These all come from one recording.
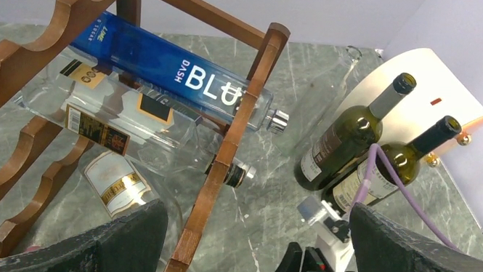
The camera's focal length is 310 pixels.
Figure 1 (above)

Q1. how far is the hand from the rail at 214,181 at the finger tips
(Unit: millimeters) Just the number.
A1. 149

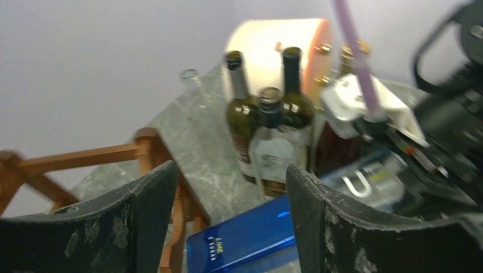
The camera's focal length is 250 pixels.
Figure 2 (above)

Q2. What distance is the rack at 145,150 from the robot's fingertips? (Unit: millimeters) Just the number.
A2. 179

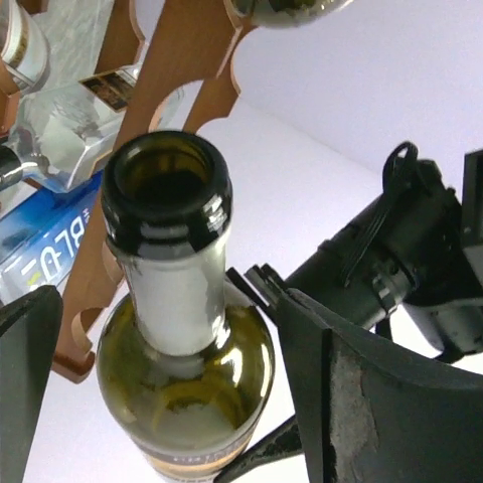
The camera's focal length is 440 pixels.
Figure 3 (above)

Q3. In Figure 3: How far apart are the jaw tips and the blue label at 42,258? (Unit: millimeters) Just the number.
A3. 245

